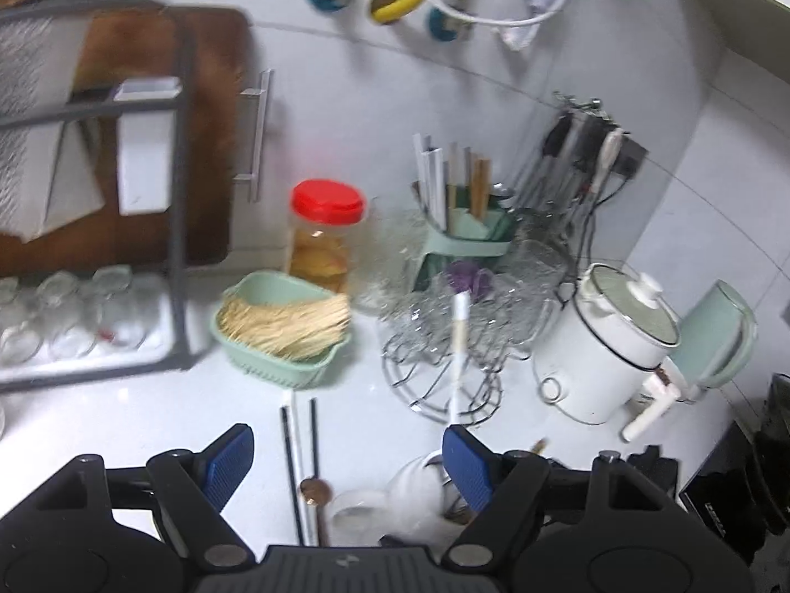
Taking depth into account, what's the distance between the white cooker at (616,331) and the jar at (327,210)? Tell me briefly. I'd say 38.6 cm.
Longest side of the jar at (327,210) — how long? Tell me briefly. Roughly 13.1 cm.
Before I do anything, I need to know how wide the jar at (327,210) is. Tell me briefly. I'd estimate 8.2 cm.
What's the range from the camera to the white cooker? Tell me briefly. I'd say 44.6 cm.
